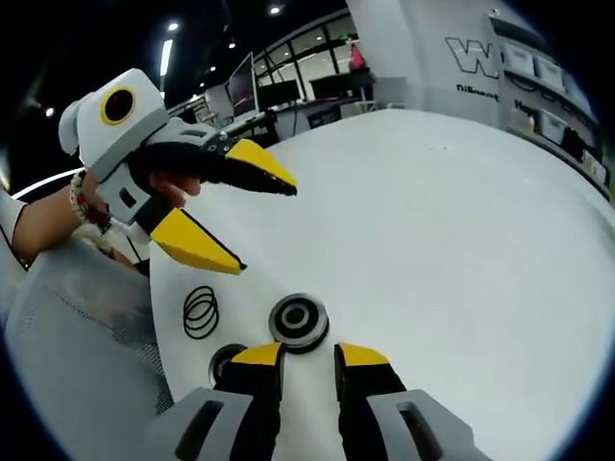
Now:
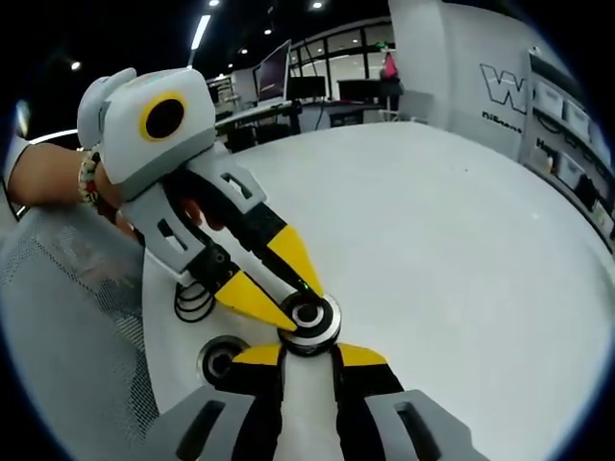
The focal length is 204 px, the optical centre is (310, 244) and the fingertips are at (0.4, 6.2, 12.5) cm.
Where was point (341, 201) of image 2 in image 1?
[322, 201]
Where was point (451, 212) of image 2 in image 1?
[432, 193]
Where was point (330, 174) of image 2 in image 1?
[309, 177]
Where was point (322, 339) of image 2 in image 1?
[310, 338]
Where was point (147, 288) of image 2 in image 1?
[157, 314]
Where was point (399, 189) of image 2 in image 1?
[378, 180]
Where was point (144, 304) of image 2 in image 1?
[156, 329]
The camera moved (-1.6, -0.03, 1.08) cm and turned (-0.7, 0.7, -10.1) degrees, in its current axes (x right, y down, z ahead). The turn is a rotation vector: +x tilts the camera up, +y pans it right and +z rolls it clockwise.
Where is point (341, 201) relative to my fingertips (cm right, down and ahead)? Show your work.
Match in image 1: (322, 201)
Lens distortion: small
Corrected for the turn = (322, 201) rotated by (0.7, -0.7, 10.1) degrees = (327, 201)
Parallax in x = 327 - 341 = -14 px
Pixels from centre = 327 - 310 = 17 px
Depth = (focal length * move right - pixels from centre * move ahead) / parallax = (204 * (-1.6) - 17 * 1.08) / (-14) = (-326.4 - 18.36) / (-14) = -344.76 / (-14) = 24.6 cm
Right of the camera: about 3.9 cm
Down from the camera: about -5.4 cm
From the fingertips = (right, down, depth) - fingertips = (3.9, -5.4, 24.6) - (0.4, 6.2, 12.5) = (3.5, -11.6, 12.1) cm
Between the fingers? no
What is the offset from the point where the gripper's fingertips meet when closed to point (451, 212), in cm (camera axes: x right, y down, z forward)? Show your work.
Match in image 1: (432, 193)
Lens distortion: too large to triangulate
Depth by eye: about 21.8 cm
Right of the camera: about 18.5 cm
Down from the camera: about -4.2 cm
From the fingertips = (right, down, depth) - fingertips = (18.5, -4.2, 21.8) - (0.4, 6.2, 12.5) = (18.1, -10.4, 9.3) cm
Between the fingers? no
